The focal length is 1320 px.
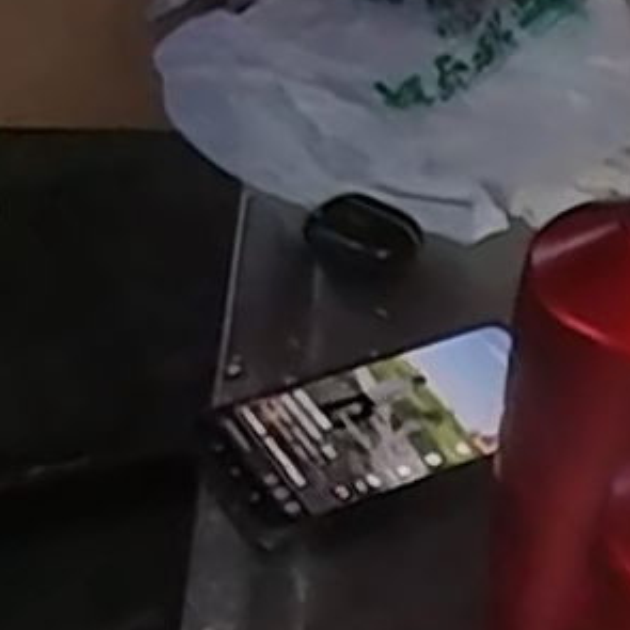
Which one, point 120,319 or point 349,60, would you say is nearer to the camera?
point 349,60

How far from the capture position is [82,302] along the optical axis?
179.4 centimetres

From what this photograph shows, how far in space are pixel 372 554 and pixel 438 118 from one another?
34.1cm

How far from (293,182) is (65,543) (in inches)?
33.03

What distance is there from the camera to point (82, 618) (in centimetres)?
149.6

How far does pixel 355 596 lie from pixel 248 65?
17.26 inches

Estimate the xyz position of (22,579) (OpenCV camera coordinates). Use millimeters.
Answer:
(-322, 293, 1480)

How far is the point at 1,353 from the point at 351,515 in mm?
1273

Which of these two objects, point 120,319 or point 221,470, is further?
point 120,319

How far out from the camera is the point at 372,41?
852 mm

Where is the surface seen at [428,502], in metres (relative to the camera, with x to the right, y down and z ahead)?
(0.047, 0.078, 0.542)

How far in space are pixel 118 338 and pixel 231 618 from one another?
1.304 m

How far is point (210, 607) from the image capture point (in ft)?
1.647

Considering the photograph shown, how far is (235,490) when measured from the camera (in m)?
0.548

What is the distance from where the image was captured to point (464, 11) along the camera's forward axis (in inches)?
31.21

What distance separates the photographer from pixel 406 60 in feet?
2.750

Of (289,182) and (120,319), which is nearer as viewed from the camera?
(289,182)

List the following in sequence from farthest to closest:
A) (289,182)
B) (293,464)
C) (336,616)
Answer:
1. (289,182)
2. (293,464)
3. (336,616)

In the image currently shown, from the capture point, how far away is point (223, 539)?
533 millimetres

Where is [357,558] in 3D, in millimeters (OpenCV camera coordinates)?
(17, 97, 525)

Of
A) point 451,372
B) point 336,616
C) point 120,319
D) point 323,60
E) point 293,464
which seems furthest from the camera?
point 120,319

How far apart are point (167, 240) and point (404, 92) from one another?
3.642 ft

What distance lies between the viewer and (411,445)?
0.570m
